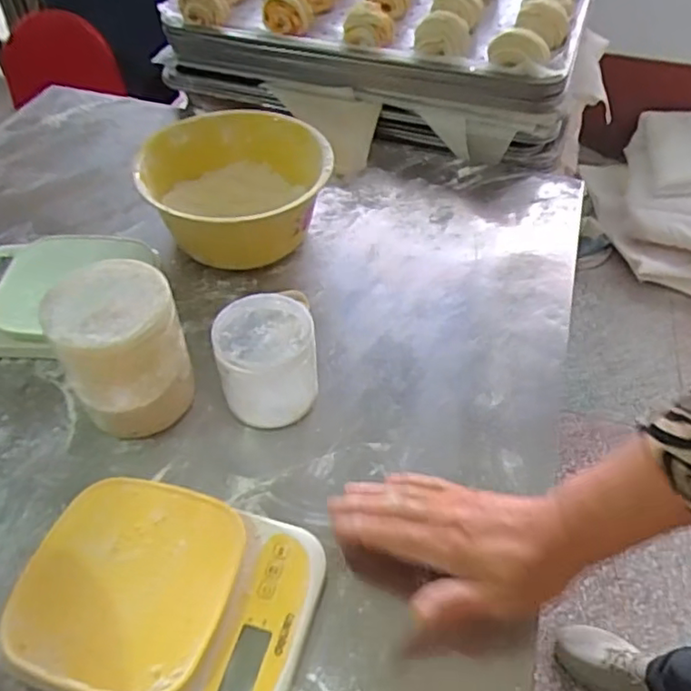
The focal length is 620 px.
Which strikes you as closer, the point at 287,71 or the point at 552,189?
the point at 552,189

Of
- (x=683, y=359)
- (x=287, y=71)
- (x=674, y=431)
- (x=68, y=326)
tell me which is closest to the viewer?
(x=674, y=431)

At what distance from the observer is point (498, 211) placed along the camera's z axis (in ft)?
2.516

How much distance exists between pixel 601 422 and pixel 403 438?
1.071 m

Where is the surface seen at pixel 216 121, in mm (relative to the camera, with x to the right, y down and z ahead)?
(-149, -259, 720)

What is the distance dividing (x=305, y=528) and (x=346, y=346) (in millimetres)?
188

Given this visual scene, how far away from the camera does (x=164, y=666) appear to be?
395 millimetres

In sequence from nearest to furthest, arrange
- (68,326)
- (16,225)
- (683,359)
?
1. (68,326)
2. (16,225)
3. (683,359)

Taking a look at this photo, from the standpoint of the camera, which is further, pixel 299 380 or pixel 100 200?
pixel 100 200

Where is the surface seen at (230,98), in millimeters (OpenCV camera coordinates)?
(-173, -370, 935)

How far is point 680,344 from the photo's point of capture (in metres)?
1.644

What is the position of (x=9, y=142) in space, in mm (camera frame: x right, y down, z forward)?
(-457, -277, 851)

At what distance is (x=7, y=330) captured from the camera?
585 millimetres

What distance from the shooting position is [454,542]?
42.1 centimetres

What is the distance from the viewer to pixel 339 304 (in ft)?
2.138

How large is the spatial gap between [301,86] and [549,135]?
350 millimetres

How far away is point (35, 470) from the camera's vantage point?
523 millimetres

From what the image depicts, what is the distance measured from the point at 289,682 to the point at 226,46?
83.4cm

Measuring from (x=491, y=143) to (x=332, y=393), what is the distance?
45.5cm

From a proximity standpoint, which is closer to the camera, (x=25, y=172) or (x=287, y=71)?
(x=25, y=172)

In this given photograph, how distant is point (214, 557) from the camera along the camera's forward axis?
17.63 inches

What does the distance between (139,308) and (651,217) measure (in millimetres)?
1676

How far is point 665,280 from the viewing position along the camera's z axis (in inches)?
67.61
